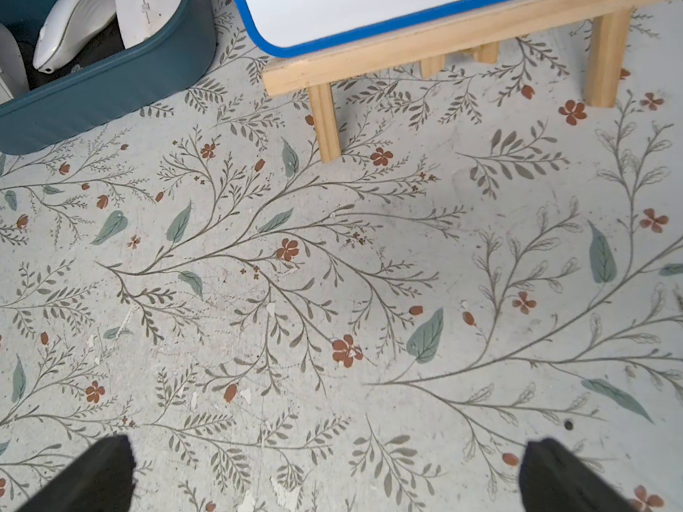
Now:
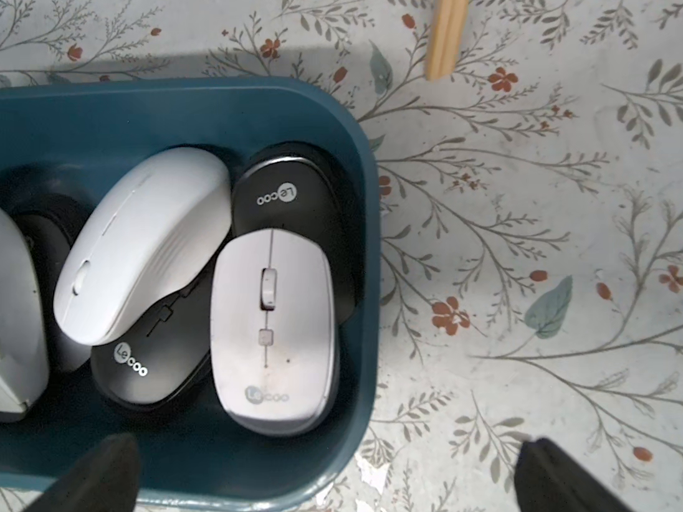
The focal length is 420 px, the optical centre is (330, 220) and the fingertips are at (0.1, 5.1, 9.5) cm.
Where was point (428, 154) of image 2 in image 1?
[326, 219]
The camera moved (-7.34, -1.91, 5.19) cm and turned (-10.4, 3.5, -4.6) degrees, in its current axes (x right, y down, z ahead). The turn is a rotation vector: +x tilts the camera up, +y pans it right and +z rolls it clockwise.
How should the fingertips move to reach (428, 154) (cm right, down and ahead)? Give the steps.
Match in image 1: (326, 219)
Lens distortion: small
Corrected for the turn = (326, 219) rotated by (10.4, -3.5, 4.6) degrees = (303, 140)
Shift in x = 303 - 428 = -125 px
Pixels from centre = 303 - 330 = -27 px
Depth = (focal length * move right - pixels from centre * move ahead) / shift = (420 * (-7.34) - (-27) * 5.19) / (-125) = (-3082.8 - (-140.13)) / (-125) = -2942.67 / (-125) = 23.5 cm
Right of the camera ~ 5.5 cm
Down from the camera ~ -3.5 cm
From the fingertips = (right, down, depth) - fingertips = (5.5, -3.5, 23.5) - (0.1, 5.1, 9.5) = (5.4, -8.6, 14.0) cm
Between the fingers? no
